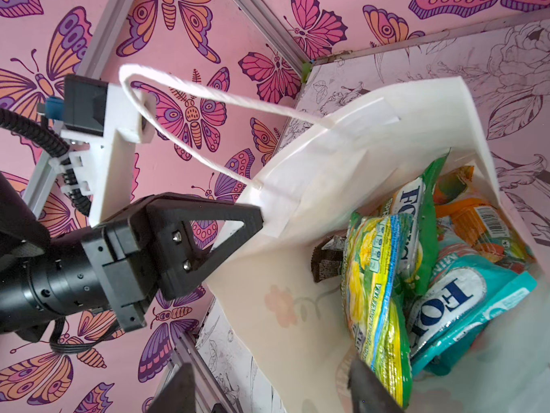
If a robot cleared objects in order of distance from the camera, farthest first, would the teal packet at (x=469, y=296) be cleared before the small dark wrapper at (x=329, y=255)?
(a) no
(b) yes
a

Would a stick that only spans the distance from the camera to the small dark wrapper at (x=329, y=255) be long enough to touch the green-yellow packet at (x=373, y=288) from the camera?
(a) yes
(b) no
a

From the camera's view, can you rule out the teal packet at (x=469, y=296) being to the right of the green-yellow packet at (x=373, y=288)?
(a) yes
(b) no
b

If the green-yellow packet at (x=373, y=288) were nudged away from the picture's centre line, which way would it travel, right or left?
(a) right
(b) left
a

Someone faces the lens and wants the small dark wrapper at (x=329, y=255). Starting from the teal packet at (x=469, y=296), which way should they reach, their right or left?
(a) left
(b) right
b

